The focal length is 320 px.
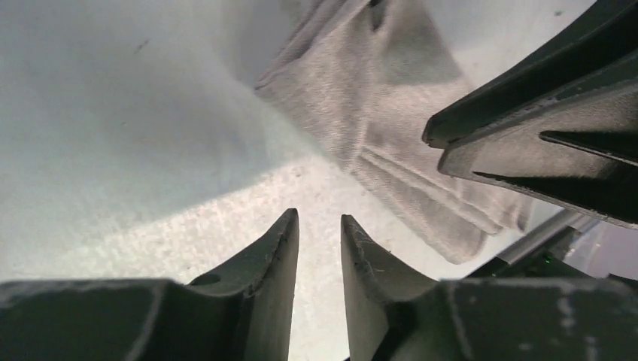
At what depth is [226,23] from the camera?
0.417 ft

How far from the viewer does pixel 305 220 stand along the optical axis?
19.0 centimetres

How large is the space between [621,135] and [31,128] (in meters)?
0.20

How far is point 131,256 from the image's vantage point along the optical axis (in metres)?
0.14

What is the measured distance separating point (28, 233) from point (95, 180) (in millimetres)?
29

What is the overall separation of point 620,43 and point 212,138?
0.16 m

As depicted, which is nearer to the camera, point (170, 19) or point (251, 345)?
point (251, 345)

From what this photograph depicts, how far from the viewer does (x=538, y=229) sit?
421 millimetres

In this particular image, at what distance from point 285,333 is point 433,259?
0.22 metres

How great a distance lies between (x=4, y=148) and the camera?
10.5 centimetres

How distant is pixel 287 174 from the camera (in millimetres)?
171

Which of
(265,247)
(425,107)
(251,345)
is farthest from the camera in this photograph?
(425,107)

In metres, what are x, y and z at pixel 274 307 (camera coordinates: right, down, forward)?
(-0.012, 0.033, 0.084)

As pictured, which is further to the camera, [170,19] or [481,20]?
[481,20]

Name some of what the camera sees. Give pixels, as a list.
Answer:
- napkin [361,98]

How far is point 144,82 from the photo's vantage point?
12.0 centimetres

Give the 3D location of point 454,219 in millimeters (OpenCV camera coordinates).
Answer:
(106, 30, 255)

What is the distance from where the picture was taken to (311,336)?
237 millimetres
